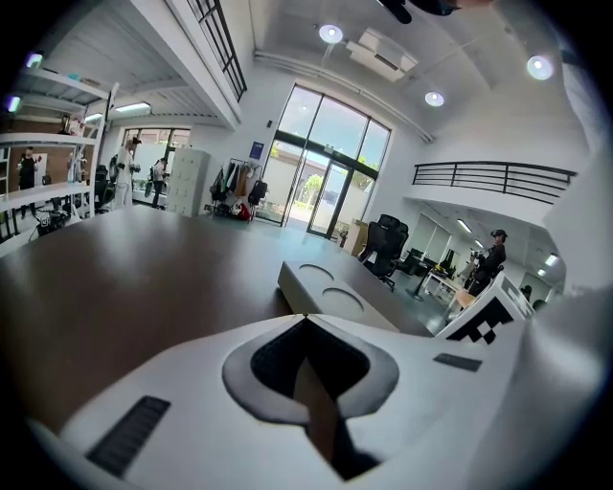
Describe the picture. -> A fisheye view from a gripper shows a dark table with a pale block on it, in a bright, high-ceilinged workspace with people in the background.
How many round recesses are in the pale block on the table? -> Two
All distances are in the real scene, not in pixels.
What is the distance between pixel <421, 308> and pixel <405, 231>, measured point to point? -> around 5.0 ft
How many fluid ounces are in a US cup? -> 8 fluid ounces
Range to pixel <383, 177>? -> around 14.0 ft
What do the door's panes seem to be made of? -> Glass
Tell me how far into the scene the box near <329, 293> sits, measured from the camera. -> around 0.9 ft
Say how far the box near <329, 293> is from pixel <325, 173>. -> around 15.4 ft
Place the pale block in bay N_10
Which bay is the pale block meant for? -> Bay N_10
